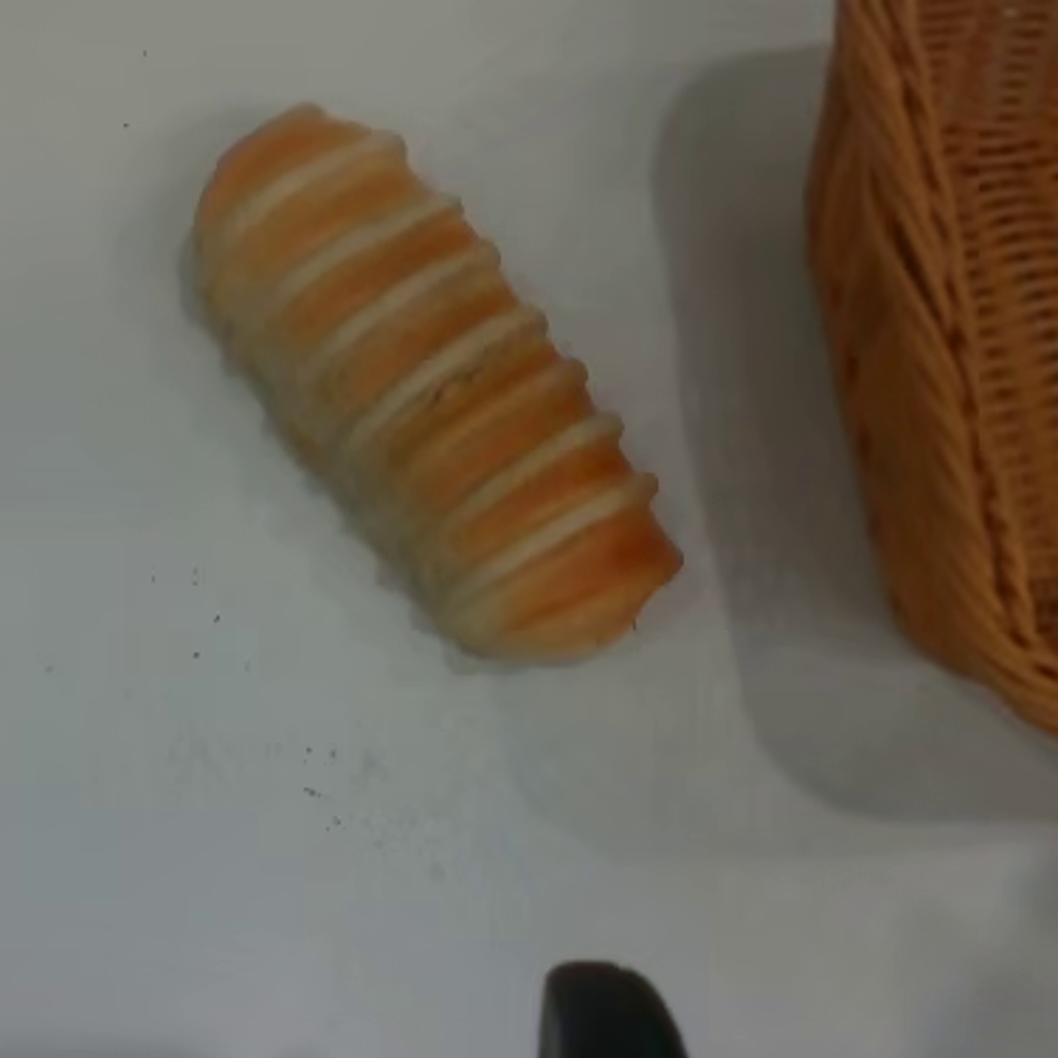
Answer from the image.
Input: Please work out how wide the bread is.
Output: 6.4 cm
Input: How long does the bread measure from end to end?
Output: 14.5 cm
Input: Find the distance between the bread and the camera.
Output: 38.6 cm
